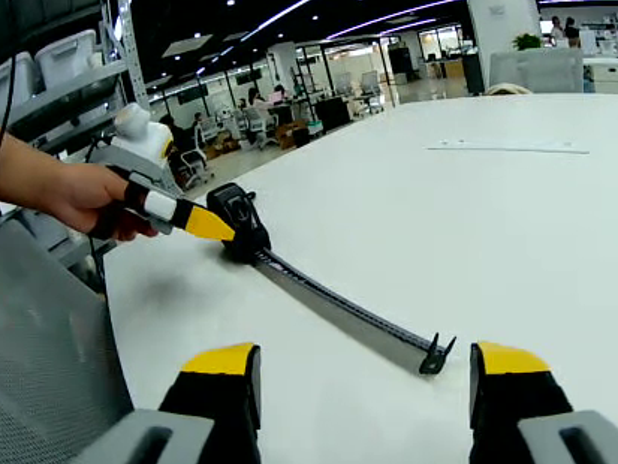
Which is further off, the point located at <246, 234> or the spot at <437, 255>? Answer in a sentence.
Of the point located at <246, 234> and the spot at <437, 255>, the one sitting further away is the point located at <246, 234>.
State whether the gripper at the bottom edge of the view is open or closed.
The gripper is open, with a wide gap between its two fingers.
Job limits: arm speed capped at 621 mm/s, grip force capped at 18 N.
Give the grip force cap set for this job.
18 N
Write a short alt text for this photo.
A hand-held gripper and a black tape measure with its blade pulled out on a white table in an open-plan office.
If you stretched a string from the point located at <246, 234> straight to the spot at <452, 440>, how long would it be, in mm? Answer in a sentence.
The Euclidean distance from the point located at <246, 234> to the spot at <452, 440> measures 294 mm.
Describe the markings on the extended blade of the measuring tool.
Ruler-like graduation marks
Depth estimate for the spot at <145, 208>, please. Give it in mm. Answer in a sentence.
Measured from the camera, the spot at <145, 208> is 299 mm away.
